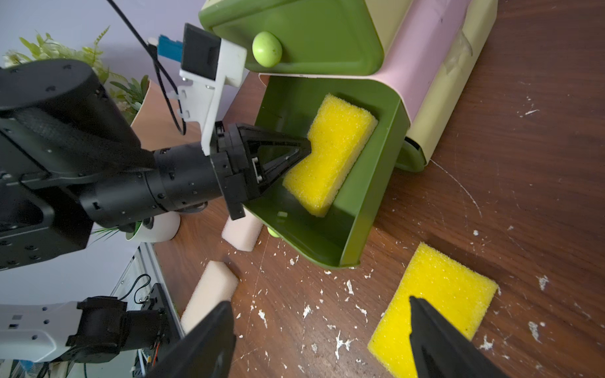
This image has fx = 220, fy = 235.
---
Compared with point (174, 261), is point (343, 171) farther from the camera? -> no
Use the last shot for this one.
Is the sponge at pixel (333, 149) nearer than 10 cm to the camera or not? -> no
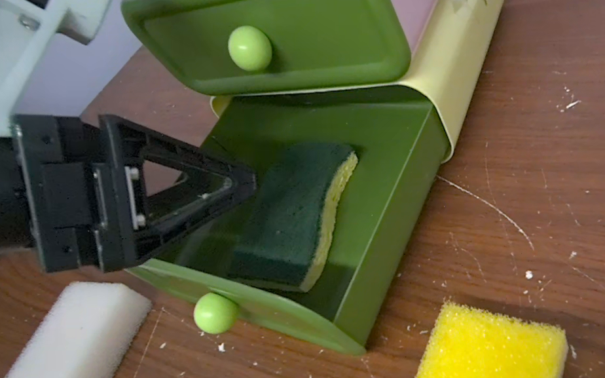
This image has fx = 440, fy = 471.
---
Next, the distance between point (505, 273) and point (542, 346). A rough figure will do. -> It's about 6 cm.
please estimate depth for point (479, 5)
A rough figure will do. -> I'd estimate 33 cm.
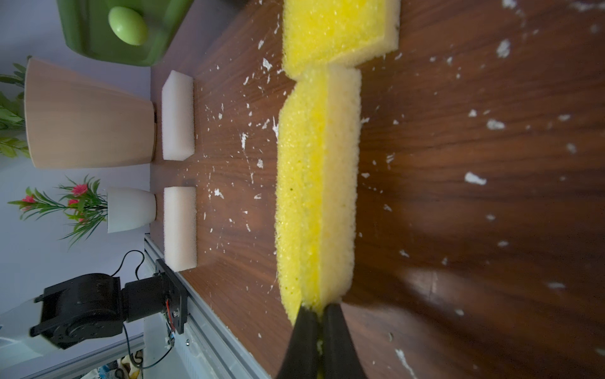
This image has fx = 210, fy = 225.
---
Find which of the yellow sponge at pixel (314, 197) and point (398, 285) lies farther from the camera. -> I think point (398, 285).
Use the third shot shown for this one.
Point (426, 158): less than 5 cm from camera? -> no
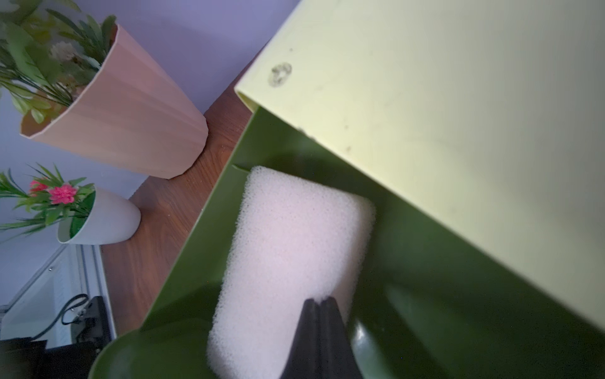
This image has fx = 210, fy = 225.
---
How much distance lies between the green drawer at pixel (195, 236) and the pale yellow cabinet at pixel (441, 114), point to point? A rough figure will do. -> Somewhere around 13 cm.
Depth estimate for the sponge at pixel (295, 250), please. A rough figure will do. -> About 10 cm.
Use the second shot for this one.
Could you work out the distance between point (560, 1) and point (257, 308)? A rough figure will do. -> I get 37 cm.
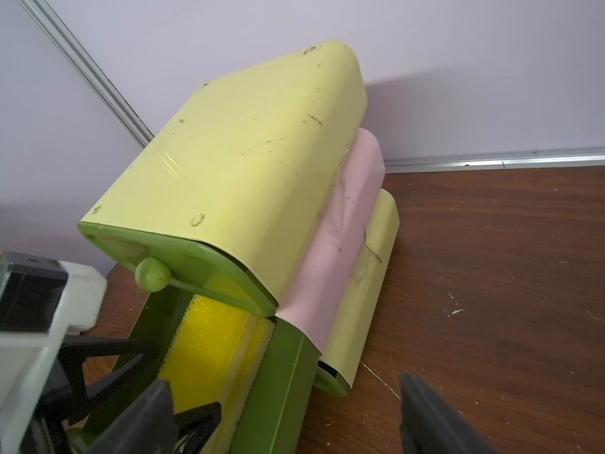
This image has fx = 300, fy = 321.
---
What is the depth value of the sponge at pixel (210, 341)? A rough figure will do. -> It's roughly 25 cm from the lens.
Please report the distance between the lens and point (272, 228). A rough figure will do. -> Roughly 18 cm.
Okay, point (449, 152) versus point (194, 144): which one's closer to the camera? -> That's point (194, 144).
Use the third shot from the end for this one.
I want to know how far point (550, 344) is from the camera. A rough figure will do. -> The depth is 7 cm.
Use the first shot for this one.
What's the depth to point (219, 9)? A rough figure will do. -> 20 cm.
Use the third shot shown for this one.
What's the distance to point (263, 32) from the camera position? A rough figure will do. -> Close to 20 cm.
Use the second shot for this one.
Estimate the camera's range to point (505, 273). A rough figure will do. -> It's roughly 25 cm from the lens.
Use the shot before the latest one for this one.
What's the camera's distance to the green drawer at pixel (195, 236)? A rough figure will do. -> Around 12 cm.
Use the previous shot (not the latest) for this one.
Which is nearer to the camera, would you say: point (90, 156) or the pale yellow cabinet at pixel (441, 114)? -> The pale yellow cabinet at pixel (441, 114) sits closer.
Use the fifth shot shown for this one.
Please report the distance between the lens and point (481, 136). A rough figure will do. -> That's 39 cm.
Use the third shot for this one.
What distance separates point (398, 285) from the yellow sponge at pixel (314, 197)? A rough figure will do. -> 6 cm
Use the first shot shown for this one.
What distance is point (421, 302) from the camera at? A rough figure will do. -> Maybe 9 cm.
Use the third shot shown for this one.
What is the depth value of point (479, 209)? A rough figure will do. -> The camera is 8 cm from point (479, 209).
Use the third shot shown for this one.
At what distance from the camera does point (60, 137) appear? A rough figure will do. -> About 41 cm from the camera.
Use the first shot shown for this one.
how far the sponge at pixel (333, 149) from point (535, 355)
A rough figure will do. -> ~24 cm
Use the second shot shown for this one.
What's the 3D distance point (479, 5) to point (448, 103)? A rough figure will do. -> The distance is about 9 cm.
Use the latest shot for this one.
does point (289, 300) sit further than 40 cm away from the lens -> no
